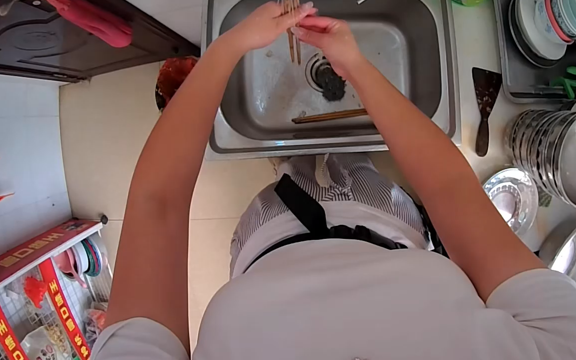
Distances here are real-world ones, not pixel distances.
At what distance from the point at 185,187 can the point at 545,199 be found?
2.764 feet

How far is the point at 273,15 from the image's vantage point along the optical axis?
0.380 meters

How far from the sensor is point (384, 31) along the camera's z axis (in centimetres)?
69.5

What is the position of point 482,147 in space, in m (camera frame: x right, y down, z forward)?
(0.430, -0.067, 0.585)

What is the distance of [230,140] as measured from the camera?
603 millimetres

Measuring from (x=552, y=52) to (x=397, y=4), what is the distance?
1.396ft

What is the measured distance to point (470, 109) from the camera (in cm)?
58.9

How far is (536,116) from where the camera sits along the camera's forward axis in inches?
18.39

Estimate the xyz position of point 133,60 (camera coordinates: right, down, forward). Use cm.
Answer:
(-74.5, -51.8, 122.6)

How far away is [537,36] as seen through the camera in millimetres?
502

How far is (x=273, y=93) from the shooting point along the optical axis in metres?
0.765

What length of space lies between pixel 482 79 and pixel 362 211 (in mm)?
470

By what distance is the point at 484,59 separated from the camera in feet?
1.852

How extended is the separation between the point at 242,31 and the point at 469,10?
0.548 metres

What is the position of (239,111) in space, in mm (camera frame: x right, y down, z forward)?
(-121, -162, 727)

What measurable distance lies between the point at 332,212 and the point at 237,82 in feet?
1.548

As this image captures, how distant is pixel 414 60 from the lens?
67.7 centimetres
